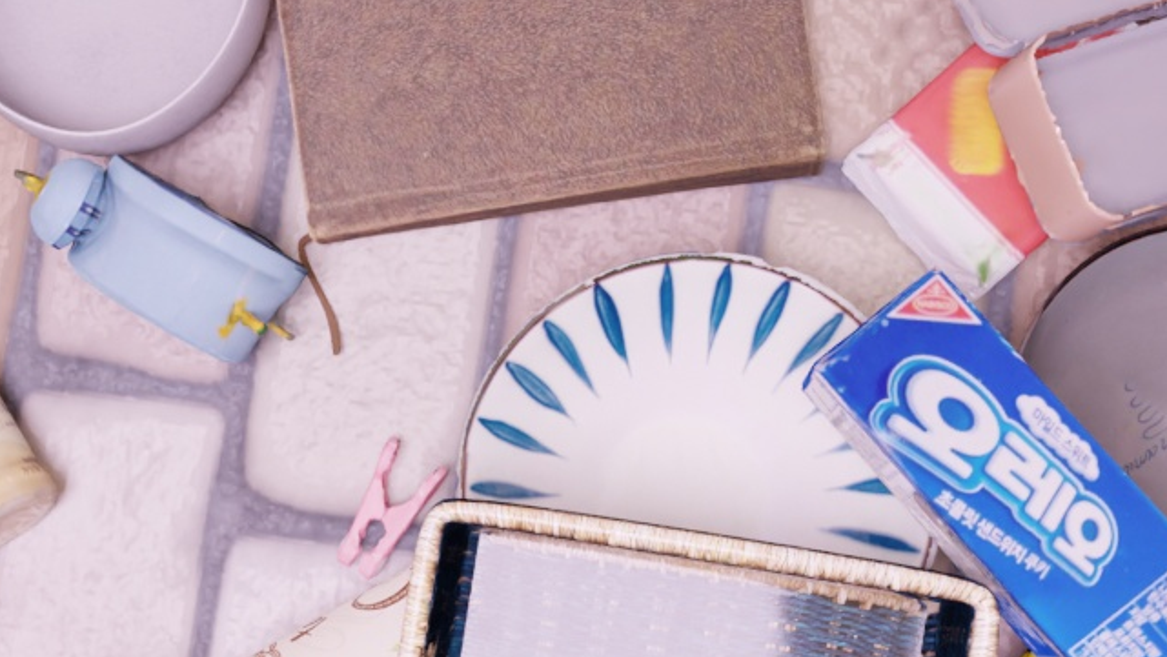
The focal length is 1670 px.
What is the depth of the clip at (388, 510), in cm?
68.3
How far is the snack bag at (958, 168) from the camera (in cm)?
65.4
